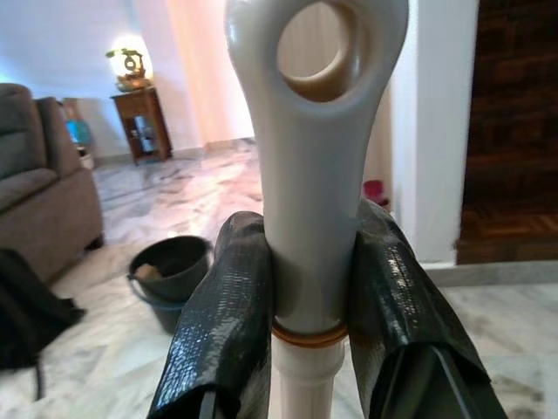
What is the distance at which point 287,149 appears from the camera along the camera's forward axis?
0.208 feet

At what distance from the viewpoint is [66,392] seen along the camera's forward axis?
1.081m

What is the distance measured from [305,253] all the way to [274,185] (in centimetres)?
1.6

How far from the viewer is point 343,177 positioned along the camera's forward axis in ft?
0.217

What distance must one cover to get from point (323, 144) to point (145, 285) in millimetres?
1155

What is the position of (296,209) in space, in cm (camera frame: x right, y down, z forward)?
(0.3, 0.0, 6.9)

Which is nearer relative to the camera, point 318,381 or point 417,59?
point 318,381

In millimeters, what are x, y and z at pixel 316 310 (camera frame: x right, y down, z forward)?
(8, 24, 83)

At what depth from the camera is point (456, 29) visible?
0.893 meters

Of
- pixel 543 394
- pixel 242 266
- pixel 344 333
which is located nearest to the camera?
pixel 242 266

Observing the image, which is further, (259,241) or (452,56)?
(452,56)

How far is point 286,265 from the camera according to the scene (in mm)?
77

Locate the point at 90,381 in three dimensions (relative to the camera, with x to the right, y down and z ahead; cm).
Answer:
(-59.6, 54.0, 110.5)

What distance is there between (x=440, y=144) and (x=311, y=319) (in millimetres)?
1057

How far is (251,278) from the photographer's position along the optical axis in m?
0.066

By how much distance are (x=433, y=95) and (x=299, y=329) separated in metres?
1.021

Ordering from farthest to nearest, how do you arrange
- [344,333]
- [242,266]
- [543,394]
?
[543,394], [344,333], [242,266]

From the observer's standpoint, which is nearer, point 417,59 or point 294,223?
point 294,223

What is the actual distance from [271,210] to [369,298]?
0.085 feet

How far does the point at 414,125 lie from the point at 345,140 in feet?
3.484

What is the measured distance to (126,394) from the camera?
1031 millimetres

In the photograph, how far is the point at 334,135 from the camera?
61 millimetres

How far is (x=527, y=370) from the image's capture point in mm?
915
